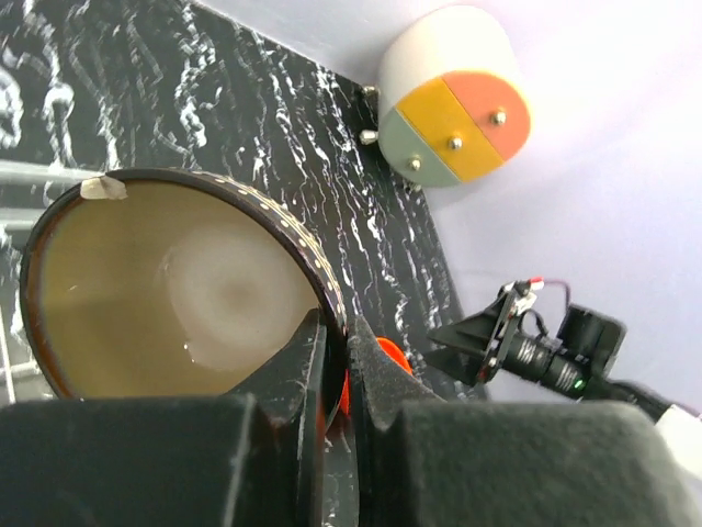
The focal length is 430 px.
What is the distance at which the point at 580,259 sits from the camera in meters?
0.77

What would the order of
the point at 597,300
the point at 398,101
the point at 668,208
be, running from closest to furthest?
the point at 398,101
the point at 668,208
the point at 597,300

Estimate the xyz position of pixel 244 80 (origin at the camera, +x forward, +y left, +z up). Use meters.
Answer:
(0.541, 0.125, 0.235)

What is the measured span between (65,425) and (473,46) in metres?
0.71

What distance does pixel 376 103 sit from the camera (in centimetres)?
79.9

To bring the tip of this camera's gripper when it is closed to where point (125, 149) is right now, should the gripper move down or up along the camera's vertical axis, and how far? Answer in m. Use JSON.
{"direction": "up", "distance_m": 0.122}

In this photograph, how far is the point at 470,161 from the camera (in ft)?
2.40

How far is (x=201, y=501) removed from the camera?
29 mm

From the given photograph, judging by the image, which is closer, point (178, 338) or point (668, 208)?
point (178, 338)

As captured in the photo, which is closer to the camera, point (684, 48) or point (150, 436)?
point (150, 436)

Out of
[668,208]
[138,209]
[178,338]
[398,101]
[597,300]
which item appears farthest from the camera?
[597,300]

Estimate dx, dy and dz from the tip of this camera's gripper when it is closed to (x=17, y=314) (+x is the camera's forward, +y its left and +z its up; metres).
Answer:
(0.129, 0.212, -0.013)

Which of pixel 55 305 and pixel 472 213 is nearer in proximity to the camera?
pixel 55 305

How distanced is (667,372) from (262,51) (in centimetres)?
80.5

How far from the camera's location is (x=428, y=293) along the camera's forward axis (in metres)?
0.75

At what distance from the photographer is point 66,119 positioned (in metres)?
0.34

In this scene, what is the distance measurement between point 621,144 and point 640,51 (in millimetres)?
154

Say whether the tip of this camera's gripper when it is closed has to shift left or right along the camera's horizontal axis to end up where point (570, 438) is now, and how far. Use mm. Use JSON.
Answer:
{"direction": "right", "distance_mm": 19}

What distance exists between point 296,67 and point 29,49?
0.38 m

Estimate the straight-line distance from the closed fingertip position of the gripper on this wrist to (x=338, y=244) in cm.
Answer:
44.2

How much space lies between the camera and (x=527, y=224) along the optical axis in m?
0.82

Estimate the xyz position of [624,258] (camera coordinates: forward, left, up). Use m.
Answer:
(0.728, -0.481, 0.014)

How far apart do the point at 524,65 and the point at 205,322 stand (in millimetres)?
862

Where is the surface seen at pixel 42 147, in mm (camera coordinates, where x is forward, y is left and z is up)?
(324, 229, 90)

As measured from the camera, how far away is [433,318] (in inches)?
29.02

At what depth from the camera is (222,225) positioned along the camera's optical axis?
0.15m

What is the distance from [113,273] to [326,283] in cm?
8.0
